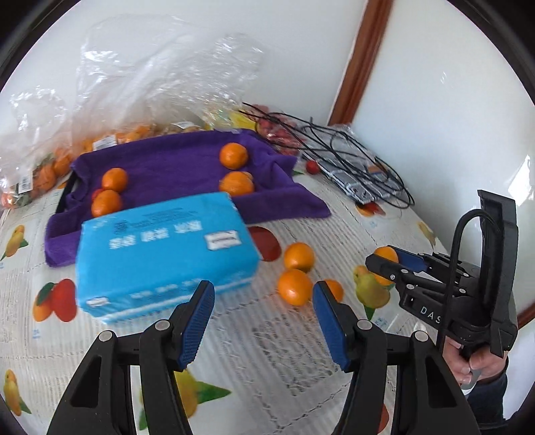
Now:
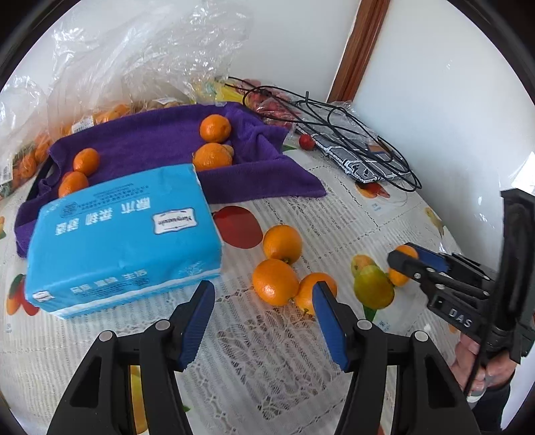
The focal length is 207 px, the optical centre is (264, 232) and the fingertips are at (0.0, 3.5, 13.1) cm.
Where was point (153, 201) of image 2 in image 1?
[203, 224]
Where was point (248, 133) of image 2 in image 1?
[264, 161]
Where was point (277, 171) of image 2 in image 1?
[290, 197]
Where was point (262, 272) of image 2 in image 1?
[284, 279]
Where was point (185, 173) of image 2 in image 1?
[224, 201]
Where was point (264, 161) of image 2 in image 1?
[280, 189]
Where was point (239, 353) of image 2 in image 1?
[269, 344]
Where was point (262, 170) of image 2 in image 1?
[278, 196]
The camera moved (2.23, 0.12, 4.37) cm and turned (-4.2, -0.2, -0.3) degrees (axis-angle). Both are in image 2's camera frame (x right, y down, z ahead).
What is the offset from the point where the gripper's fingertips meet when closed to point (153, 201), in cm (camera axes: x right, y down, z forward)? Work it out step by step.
Same point in image 1: (203, 224)
Lens distortion: too large to triangulate
Depth by eye ≈ 11.9 cm
Right of the camera ≈ -7.2 cm
Down from the camera ≈ -2.0 cm
From the fingertips = (right, down, depth) - fingertips = (-7.2, -2.0, 11.9) - (0.0, 3.5, 13.1) = (-7.2, -5.5, -1.2) cm
Between the fingers? no
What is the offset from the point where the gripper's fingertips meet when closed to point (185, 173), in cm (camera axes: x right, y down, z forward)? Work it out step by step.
Same point in image 1: (224, 201)
Lens distortion: too large to triangulate
Depth by eye ≈ 14.2 cm
Right of the camera ≈ -5.9 cm
Down from the camera ≈ -4.4 cm
From the fingertips = (right, down, depth) - fingertips = (-5.9, -4.4, 14.2) - (0.0, 3.5, 13.1) = (-5.9, -7.9, 1.1) cm
Between the fingers? no
